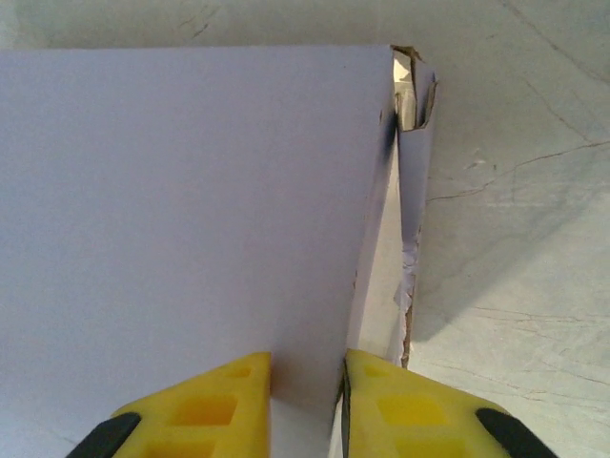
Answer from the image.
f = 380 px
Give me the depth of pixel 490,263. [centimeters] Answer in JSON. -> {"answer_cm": 12.3}
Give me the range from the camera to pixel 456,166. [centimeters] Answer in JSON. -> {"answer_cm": 10.8}
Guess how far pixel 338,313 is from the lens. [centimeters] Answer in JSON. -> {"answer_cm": 8.6}
